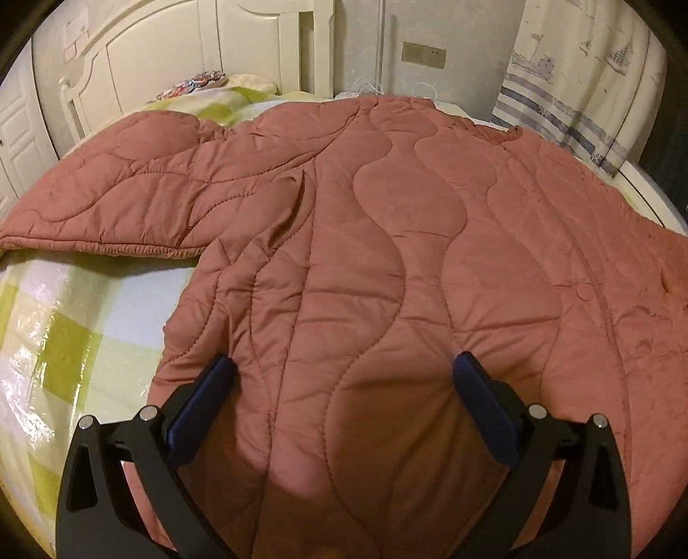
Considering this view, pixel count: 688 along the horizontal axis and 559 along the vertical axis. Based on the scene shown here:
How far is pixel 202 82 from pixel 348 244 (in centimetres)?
88.5

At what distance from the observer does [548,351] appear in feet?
0.34

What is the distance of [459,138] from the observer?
0.24 m

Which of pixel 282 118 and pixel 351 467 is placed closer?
pixel 351 467

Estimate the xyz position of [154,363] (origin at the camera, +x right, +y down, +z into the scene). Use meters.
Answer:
(-0.107, 0.046, 0.118)

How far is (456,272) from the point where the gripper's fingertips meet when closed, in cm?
7.3

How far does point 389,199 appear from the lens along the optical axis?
0.544 ft

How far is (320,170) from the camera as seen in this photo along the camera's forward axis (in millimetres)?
181

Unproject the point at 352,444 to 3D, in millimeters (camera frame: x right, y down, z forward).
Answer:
(3, 59, 84)

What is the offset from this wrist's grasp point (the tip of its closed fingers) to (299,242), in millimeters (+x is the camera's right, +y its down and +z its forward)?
(-23, -57, 8)

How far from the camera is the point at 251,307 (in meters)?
0.12

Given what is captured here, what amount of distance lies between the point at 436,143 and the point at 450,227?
13.0cm

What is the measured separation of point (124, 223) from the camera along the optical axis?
127mm

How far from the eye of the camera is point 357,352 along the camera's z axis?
10.7cm

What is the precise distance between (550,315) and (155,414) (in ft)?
0.61

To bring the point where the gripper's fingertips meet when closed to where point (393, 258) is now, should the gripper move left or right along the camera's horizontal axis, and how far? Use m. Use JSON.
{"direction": "right", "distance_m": 0.026}

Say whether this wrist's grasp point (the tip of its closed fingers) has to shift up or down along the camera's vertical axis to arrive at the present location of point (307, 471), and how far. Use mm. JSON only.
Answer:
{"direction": "down", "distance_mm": 33}

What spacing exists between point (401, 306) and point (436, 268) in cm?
3.2

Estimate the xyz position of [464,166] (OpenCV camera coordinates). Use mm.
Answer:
(109, -105, 204)

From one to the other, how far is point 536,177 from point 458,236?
0.573 ft

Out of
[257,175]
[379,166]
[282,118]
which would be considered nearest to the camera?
[257,175]

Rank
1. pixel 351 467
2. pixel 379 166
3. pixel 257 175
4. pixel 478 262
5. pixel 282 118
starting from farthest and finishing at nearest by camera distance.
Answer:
pixel 282 118 → pixel 379 166 → pixel 257 175 → pixel 478 262 → pixel 351 467

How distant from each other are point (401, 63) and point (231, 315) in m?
1.12

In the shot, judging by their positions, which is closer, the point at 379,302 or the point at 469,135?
the point at 379,302

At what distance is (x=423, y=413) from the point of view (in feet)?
0.30

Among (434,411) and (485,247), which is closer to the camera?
(434,411)

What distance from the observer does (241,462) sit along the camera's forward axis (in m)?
0.08
